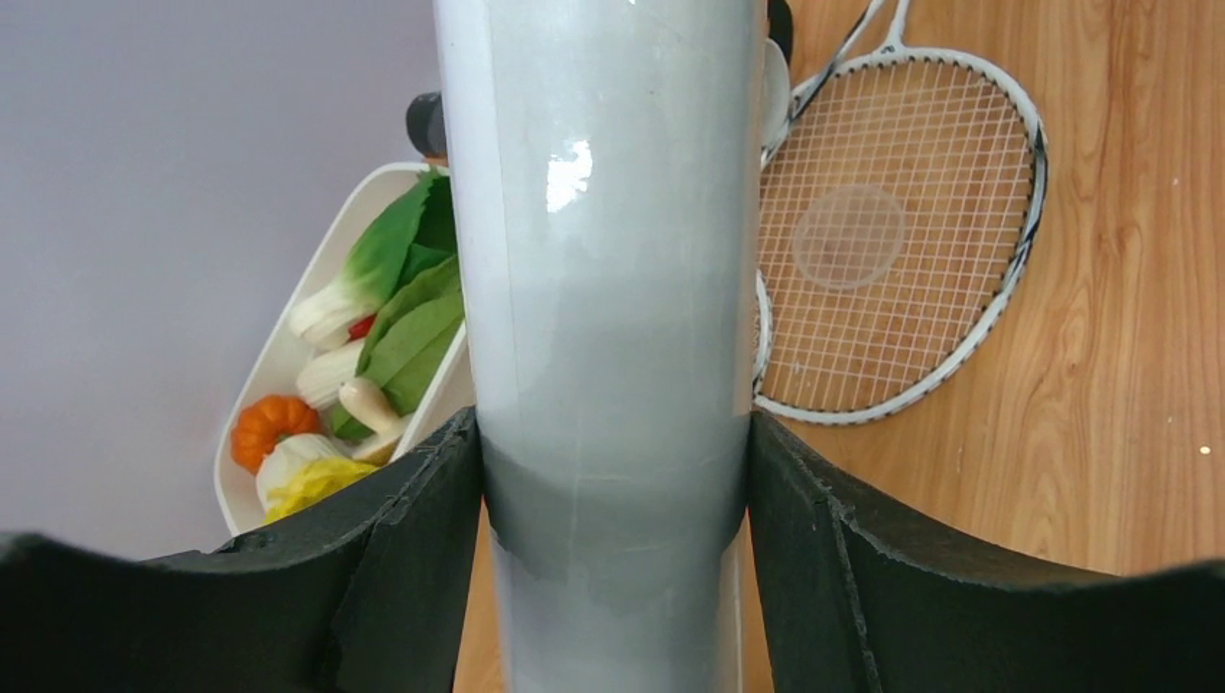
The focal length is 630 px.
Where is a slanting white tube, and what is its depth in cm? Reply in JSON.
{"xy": [601, 101], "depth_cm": 9.4}
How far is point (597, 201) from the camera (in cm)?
9.8
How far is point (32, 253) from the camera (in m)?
0.489
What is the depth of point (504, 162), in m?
0.100
